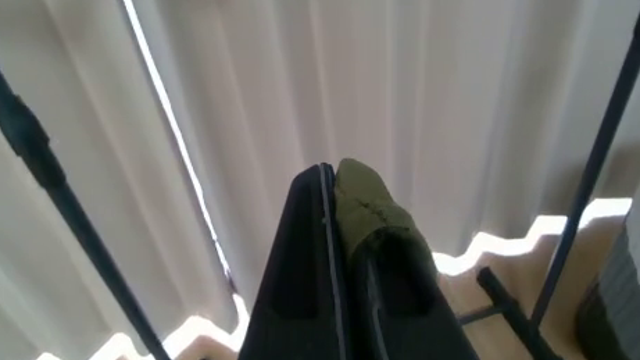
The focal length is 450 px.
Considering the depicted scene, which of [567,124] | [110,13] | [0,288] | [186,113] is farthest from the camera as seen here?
[567,124]

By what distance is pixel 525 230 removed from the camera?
46.92 inches

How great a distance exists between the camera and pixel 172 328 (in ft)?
3.56

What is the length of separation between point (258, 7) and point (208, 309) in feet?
2.32

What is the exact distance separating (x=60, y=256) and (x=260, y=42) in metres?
0.58

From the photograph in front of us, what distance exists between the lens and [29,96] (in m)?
0.64

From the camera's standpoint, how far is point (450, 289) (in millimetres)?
1156

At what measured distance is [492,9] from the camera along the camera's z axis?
0.78m

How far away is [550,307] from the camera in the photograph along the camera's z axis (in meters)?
1.09

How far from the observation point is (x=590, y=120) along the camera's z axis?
1.02 metres

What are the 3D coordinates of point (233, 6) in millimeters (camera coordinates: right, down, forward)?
(-128, -257, 669)

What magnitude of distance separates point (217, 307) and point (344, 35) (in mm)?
675

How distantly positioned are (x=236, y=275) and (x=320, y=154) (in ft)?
1.12

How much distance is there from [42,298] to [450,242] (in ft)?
3.10

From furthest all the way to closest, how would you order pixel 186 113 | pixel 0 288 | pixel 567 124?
1. pixel 567 124
2. pixel 0 288
3. pixel 186 113

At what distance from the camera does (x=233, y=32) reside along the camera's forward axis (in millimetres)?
695

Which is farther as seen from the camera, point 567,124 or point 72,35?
point 567,124

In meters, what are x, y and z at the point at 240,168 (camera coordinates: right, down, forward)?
(-0.152, -0.023, 0.854)

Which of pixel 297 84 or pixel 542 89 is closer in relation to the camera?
pixel 297 84

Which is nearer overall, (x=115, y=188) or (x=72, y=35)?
(x=72, y=35)

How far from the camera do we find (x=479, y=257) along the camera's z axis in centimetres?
120.1

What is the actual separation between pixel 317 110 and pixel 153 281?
0.53 metres

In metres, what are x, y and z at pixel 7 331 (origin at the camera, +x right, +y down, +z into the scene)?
(-0.707, 0.342, 0.965)
